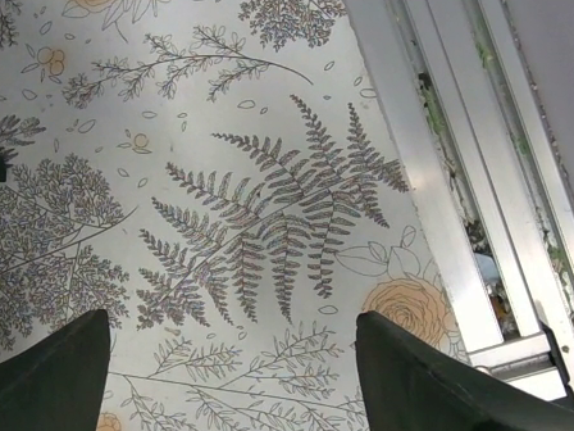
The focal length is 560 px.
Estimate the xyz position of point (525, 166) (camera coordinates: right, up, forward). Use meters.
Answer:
(0.125, 0.025, 0.308)

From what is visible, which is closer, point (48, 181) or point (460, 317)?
point (460, 317)

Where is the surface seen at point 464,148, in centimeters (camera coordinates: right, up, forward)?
(8.7, 3.3, 28.8)

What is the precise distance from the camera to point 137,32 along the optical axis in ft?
0.940

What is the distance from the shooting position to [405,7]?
28.7cm

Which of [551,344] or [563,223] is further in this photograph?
[563,223]

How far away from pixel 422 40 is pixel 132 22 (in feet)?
0.480

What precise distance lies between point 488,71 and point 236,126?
13.5cm

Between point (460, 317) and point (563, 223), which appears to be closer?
point (460, 317)

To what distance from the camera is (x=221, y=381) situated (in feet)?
0.941

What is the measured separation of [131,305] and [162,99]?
110 mm

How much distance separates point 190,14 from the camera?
0.282 meters

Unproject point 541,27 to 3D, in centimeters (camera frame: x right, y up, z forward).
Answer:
(13.0, 9.7, 30.7)

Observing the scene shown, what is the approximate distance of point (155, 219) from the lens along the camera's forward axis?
28.8 cm

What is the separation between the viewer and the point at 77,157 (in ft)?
0.962

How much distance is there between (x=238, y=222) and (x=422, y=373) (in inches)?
7.61

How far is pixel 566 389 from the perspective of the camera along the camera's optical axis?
0.916 feet

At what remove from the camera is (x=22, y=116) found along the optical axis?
0.973 feet

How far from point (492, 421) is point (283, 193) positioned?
21.0 cm

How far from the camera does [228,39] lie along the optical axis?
28.0cm
